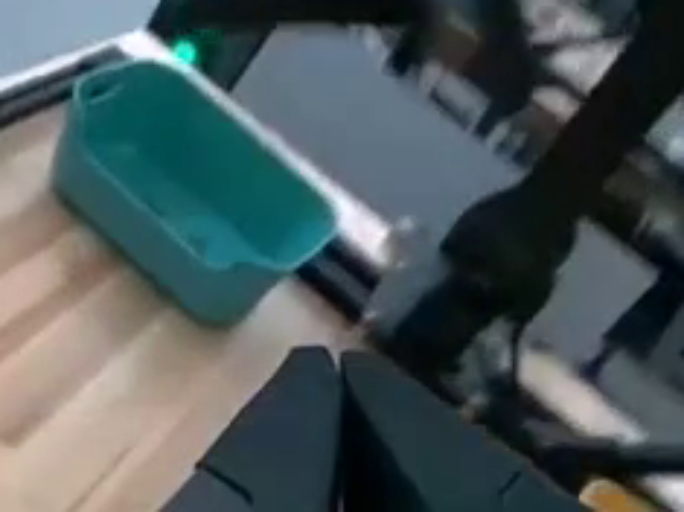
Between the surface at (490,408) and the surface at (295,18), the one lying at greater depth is the surface at (490,408).
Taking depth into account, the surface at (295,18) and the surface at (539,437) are 0.554 meters apart.
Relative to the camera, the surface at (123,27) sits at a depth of 2.918 meters.
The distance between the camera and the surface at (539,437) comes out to 0.795 meters.
